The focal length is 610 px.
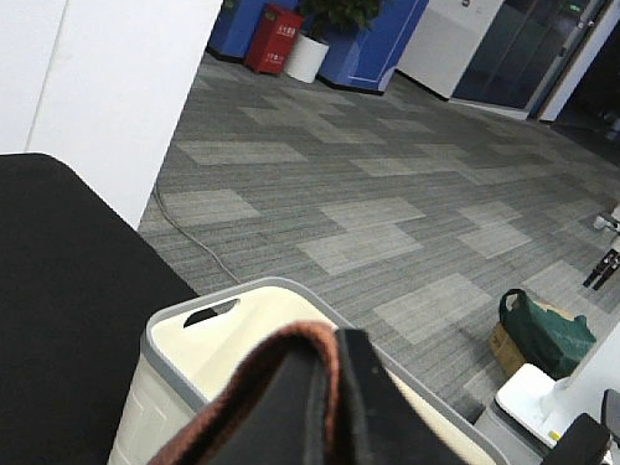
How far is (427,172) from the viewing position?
473.2cm

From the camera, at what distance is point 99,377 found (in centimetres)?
79.3

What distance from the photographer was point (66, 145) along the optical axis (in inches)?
50.51

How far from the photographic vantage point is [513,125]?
25.364 feet

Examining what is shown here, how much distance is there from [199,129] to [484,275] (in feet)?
6.097

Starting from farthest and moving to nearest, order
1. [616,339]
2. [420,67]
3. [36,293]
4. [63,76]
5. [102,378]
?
[420,67] → [616,339] → [63,76] → [36,293] → [102,378]

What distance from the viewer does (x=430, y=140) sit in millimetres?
5655

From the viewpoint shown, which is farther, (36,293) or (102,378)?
(36,293)

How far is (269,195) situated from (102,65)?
2.009 meters

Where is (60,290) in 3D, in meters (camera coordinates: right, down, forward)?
(-0.358, 0.083, 0.899)

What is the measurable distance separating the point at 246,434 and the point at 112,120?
4.432 feet

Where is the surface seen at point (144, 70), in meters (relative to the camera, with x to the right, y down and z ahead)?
(-0.355, -0.350, 1.322)

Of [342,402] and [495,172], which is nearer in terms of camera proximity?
[342,402]

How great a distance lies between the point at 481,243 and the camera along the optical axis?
3.895 meters

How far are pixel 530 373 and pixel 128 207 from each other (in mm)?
1519

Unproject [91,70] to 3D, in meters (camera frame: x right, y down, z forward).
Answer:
(-0.432, -0.321, 1.220)

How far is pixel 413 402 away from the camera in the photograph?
27.41 inches

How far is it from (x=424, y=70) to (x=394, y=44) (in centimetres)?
115.8

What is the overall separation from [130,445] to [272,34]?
487.8cm

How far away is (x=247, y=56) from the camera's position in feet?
17.321

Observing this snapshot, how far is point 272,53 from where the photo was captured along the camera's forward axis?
525.7 centimetres

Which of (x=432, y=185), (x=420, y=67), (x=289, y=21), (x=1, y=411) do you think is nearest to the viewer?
(x=1, y=411)

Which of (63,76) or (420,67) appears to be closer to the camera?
(63,76)
